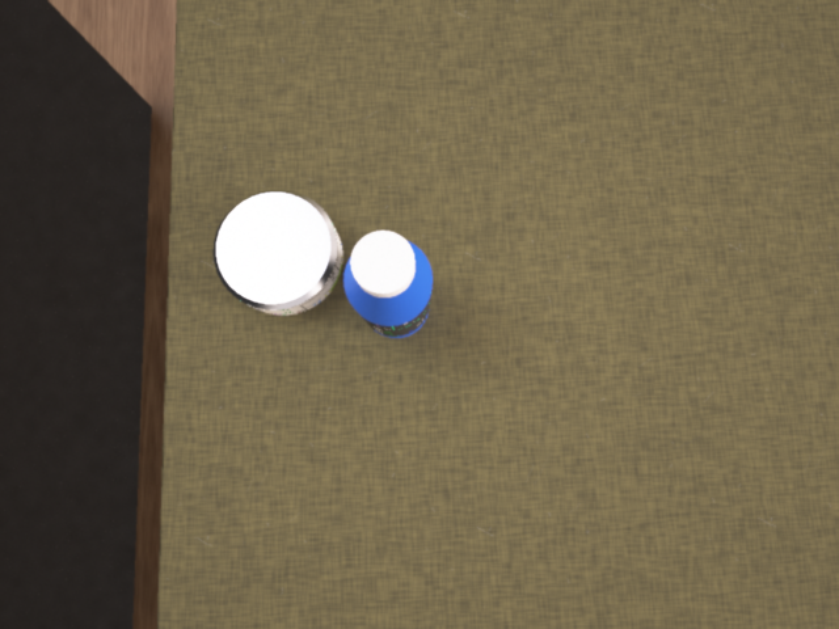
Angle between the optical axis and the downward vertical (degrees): 7
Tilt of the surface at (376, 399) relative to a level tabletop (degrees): 0
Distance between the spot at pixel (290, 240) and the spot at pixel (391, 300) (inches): 5
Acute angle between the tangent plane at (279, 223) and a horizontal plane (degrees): 0
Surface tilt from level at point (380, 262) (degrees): 0
